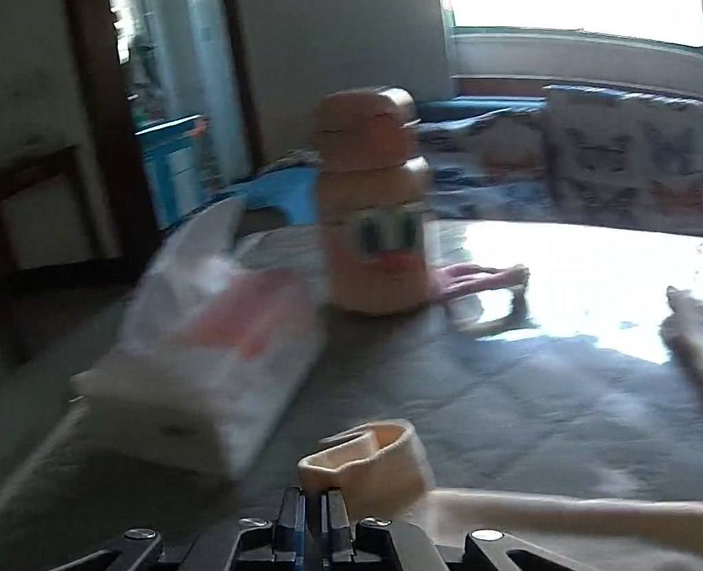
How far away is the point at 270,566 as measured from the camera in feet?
0.290

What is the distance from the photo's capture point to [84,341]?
204.5 centimetres

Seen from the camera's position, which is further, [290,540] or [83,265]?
[83,265]

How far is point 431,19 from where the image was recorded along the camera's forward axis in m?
1.748

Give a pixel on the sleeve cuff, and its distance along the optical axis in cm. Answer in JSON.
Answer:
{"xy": [370, 456], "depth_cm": 16.8}

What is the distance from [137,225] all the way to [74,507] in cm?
248.5

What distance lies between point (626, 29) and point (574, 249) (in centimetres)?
247.1

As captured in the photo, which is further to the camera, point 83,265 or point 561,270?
point 83,265

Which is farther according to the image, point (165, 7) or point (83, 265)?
point (165, 7)

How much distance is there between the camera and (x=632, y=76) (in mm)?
2106

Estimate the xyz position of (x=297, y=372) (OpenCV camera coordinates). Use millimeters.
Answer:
(-30, 49, 284)

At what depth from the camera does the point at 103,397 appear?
0.224 meters

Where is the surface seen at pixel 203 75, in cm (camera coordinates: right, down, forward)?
(-111.0, -169.5, 370.1)

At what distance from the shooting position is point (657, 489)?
18.7 centimetres

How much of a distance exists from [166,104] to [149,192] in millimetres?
1623

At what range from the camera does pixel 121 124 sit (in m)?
2.304

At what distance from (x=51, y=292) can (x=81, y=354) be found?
3.143ft

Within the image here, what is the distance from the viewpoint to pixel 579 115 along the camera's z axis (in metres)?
1.547
